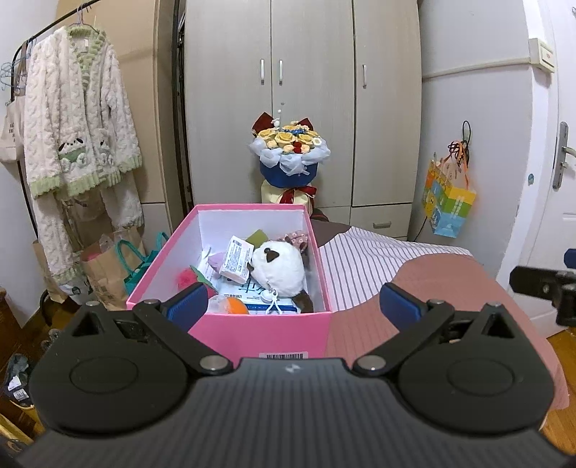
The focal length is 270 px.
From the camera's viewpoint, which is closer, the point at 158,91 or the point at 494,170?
the point at 494,170

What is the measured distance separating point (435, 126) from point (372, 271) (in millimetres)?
917

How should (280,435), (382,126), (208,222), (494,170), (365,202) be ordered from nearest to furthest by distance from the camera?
1. (280,435)
2. (208,222)
3. (494,170)
4. (382,126)
5. (365,202)

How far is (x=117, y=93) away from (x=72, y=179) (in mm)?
417

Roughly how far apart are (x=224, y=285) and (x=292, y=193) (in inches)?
23.23

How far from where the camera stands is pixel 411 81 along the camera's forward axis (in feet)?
3.344

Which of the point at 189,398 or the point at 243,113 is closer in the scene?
the point at 189,398

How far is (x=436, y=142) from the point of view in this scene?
104.5 cm

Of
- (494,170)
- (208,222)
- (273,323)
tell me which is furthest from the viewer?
(494,170)

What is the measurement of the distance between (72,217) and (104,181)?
1.739 feet

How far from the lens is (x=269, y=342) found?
238 millimetres

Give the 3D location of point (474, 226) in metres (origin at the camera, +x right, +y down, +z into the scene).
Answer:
(0.658, 0.015, 0.804)

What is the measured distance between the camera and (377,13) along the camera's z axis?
876mm

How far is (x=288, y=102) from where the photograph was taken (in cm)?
100.4

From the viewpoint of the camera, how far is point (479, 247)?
30.60 inches

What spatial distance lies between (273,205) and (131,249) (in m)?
0.879

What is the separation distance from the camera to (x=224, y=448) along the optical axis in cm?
3.4

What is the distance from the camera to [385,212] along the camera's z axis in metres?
1.266

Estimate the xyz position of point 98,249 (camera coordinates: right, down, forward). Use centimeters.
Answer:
(-85.8, 12.3, 97.5)

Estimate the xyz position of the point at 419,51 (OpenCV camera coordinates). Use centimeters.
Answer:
(60.2, -79.4, 96.2)

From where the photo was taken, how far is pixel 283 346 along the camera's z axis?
0.242m

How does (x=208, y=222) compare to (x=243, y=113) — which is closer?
(x=208, y=222)

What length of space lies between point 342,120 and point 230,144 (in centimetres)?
47.6
